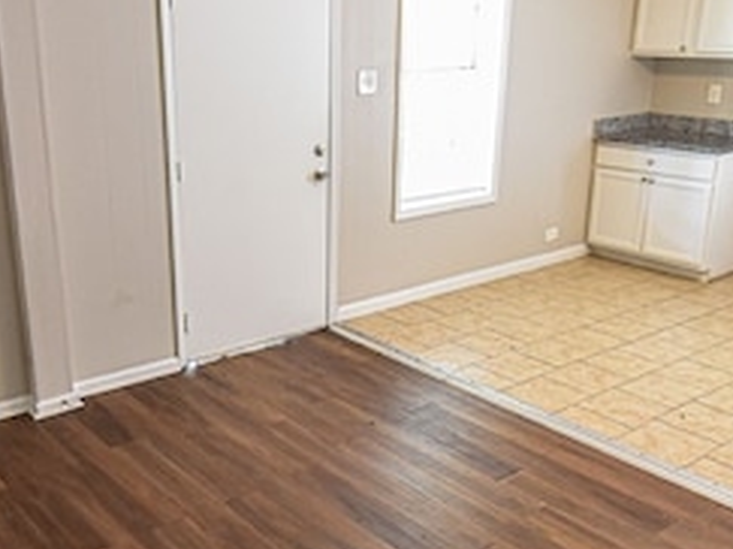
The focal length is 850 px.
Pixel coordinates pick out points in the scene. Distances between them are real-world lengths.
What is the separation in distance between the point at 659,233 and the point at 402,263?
76.4 inches

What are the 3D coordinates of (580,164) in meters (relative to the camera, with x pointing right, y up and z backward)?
(1.52, 0.77, -6.35)

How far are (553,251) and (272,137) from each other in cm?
270

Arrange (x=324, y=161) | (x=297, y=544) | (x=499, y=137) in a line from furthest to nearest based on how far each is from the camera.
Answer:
(x=499, y=137) → (x=324, y=161) → (x=297, y=544)

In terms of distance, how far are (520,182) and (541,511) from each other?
3.17 meters

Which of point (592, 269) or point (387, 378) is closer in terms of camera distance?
point (387, 378)

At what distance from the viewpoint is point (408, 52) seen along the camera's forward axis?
5.10 m

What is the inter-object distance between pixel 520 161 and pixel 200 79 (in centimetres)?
256

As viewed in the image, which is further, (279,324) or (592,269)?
(592,269)

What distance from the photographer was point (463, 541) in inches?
118

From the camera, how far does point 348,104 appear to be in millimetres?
4789

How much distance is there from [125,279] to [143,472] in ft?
3.53

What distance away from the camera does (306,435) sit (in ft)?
12.2

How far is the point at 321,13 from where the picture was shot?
178 inches

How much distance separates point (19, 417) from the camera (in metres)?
3.80

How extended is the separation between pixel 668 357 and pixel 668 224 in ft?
5.36

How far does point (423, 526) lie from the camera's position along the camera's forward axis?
3075 millimetres

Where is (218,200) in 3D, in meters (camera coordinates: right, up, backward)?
(-0.76, 0.37, -4.33)

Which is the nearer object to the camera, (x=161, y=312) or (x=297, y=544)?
(x=297, y=544)

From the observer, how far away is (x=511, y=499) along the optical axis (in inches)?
129

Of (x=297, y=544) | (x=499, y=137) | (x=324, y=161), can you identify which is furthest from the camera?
(x=499, y=137)

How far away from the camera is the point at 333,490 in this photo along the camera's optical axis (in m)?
3.29

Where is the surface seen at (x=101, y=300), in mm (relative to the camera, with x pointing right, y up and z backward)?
(-1278, -129, -4001)
